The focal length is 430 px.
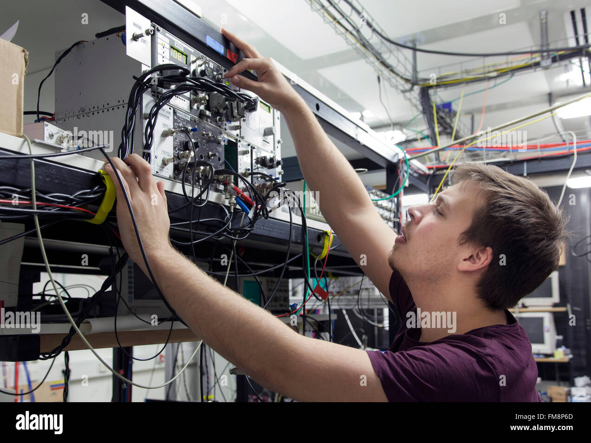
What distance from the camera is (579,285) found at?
13.4ft

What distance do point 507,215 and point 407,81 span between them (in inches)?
112

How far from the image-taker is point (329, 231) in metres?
1.44

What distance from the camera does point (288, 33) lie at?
3.46 metres

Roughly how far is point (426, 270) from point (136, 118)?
73 cm

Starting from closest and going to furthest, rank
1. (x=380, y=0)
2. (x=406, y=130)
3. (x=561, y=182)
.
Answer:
1. (x=561, y=182)
2. (x=380, y=0)
3. (x=406, y=130)

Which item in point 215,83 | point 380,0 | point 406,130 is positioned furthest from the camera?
point 406,130

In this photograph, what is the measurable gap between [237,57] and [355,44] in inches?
86.9

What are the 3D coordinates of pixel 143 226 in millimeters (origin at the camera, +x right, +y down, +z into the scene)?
(-260, 9, 730)

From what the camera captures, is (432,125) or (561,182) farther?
(432,125)

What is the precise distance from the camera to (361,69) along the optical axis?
4.07 m

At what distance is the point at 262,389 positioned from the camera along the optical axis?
378 centimetres

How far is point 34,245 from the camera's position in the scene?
1553 mm

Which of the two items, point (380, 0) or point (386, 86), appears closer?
point (380, 0)

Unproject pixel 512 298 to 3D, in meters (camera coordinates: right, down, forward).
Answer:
(0.50, 0.18, 0.98)

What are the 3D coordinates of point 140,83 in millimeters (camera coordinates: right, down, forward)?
(-303, -270, 831)

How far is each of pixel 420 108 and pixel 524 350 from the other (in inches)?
145

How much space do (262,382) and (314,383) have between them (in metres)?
0.09

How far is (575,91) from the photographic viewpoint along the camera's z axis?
4498 millimetres

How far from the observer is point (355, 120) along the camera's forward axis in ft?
5.62

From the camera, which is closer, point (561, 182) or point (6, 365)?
point (561, 182)

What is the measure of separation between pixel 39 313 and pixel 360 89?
402 cm

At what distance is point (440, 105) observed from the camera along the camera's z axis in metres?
4.12
